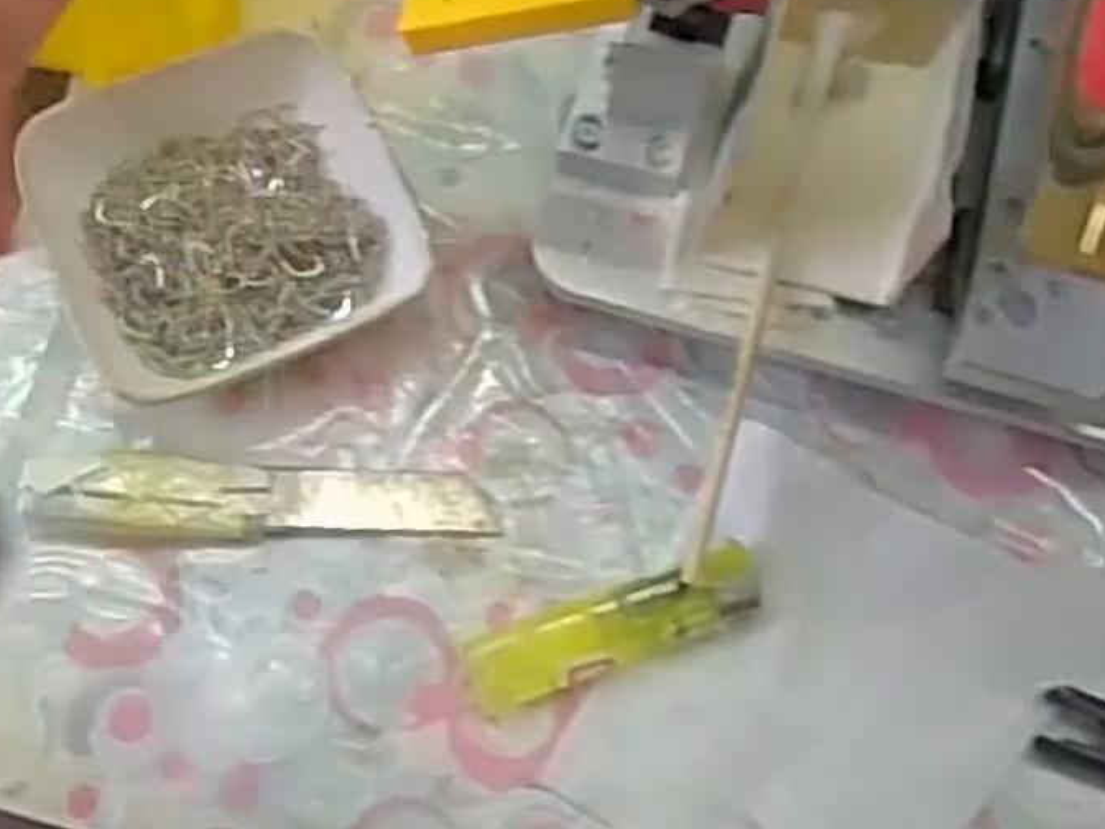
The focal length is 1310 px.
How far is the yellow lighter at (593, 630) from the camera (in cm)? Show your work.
Edges: (466, 687), (760, 577)
Physical span across the line of sight ≈ 8.1 cm
Span in the image = √((760 − 466)² + (687 − 577)²) = 314 px
Depth = focal length × physical span / span in the image = 1310 × 8.1 / 314 = 33.8 cm
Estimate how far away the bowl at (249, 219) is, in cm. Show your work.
Edges: (60, 298), (384, 137)
Physical span across the line of sight ≈ 10.3 cm
Span in the image = √((384 − 60)² + (298 − 137)²) = 362 px
Depth = focal length × physical span / span in the image = 1310 × 10.3 / 362 = 37.3 cm
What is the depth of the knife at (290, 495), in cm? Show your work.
Edges: (25, 502), (489, 502)
Physical span across the line of sight ≈ 12.3 cm
Span in the image = 489 − 25 = 464 px
Depth = focal length × physical span / span in the image = 1310 × 12.3 / 464 = 34.7 cm
